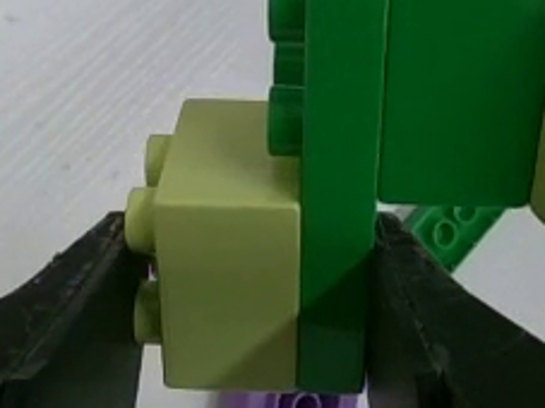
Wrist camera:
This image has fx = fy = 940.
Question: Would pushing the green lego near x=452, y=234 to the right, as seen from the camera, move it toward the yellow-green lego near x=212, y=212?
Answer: No.

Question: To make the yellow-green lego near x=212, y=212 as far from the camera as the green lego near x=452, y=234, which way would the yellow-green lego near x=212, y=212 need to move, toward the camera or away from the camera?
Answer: Away from the camera.

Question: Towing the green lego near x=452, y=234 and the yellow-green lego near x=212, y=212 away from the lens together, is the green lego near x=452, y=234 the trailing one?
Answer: No.

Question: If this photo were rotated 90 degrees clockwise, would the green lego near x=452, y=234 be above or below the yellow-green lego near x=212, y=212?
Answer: Below.

